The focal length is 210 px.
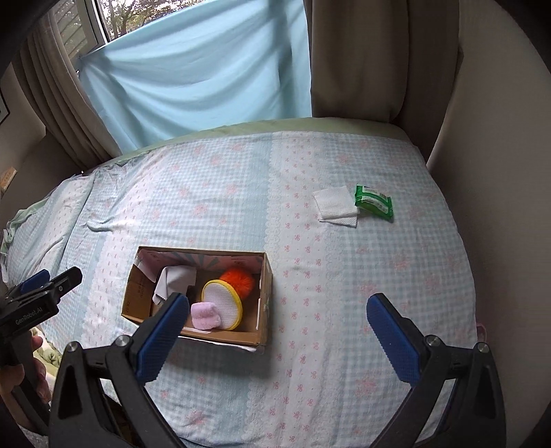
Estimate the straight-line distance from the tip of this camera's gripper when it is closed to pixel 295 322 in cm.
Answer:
31.3

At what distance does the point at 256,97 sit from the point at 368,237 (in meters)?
0.86

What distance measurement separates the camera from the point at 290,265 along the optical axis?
0.47 m

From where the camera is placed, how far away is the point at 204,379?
0.36 metres

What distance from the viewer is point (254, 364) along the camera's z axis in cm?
36.8

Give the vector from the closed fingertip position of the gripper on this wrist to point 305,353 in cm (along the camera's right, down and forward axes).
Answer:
(5.8, 19.7, 23.9)

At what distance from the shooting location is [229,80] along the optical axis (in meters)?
0.79

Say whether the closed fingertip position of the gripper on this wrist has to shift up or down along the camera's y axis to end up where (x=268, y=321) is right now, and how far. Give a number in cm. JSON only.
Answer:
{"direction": "down", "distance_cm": 13.6}

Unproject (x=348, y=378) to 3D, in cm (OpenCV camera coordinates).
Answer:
(14.1, 28.1, 32.6)

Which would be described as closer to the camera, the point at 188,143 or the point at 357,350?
the point at 357,350

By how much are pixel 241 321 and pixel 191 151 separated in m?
0.65

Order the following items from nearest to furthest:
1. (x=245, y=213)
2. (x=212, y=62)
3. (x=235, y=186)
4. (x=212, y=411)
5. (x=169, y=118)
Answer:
(x=212, y=411) → (x=245, y=213) → (x=235, y=186) → (x=212, y=62) → (x=169, y=118)

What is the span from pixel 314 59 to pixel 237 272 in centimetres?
74.8

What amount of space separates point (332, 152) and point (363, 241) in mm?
321

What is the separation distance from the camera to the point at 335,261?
18.08 inches

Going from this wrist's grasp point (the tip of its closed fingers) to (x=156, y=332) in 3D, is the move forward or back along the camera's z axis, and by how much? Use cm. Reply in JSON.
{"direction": "back", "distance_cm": 5.4}

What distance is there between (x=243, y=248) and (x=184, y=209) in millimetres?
244

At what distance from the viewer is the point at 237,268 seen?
0.42 m

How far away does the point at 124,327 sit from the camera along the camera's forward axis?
0.43 metres

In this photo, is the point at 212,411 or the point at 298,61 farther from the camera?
the point at 298,61

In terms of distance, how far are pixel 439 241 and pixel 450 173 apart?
1.366 ft

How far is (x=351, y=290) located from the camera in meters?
0.42

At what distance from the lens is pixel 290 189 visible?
57.4 centimetres

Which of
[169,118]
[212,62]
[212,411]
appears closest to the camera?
[212,411]

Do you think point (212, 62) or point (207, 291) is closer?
point (207, 291)

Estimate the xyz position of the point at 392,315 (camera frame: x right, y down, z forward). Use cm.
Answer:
(5.5, 3.8, 8.4)

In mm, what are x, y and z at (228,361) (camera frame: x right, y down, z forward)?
(-99, 263, 376)
